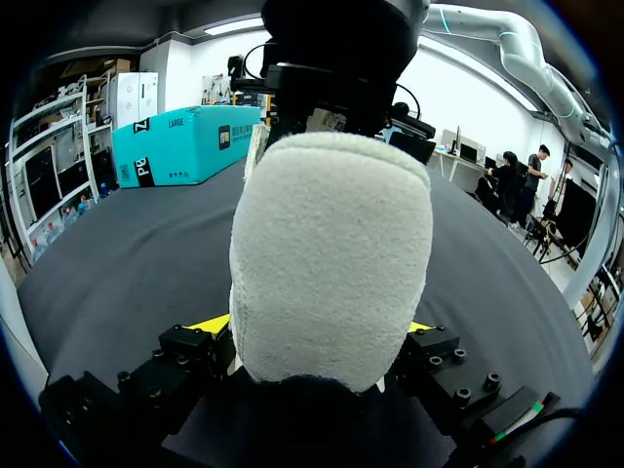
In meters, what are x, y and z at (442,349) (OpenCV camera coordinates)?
(0.053, 0.045, 0.062)

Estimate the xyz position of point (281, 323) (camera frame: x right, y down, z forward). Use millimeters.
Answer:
(-9, 25, 57)

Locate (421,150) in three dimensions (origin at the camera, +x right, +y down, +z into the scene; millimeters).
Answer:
(1008, -799, 1549)

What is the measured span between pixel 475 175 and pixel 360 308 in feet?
14.02

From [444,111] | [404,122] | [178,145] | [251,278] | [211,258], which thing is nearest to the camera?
[251,278]

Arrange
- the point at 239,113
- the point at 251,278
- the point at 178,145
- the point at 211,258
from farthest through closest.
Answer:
1. the point at 239,113
2. the point at 178,145
3. the point at 211,258
4. the point at 251,278

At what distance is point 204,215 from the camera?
249mm

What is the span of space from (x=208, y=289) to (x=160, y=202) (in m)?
0.24

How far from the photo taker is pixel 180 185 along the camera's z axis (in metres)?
0.35

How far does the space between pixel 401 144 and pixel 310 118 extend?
1.85 meters

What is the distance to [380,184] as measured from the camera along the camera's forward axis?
50 millimetres

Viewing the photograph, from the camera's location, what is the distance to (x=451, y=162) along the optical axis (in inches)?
96.65

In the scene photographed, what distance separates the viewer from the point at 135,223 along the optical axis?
223mm

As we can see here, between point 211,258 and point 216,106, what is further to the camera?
point 216,106

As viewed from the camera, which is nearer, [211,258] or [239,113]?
[211,258]

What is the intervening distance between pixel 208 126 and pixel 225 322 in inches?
15.43

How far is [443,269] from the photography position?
0.621 ft

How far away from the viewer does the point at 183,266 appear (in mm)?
167

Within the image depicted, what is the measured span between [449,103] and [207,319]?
3.92 metres

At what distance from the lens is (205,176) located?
0.37 metres

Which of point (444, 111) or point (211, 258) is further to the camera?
point (444, 111)

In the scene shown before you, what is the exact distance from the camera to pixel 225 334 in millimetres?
82

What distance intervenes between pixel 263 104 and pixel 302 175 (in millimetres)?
2887
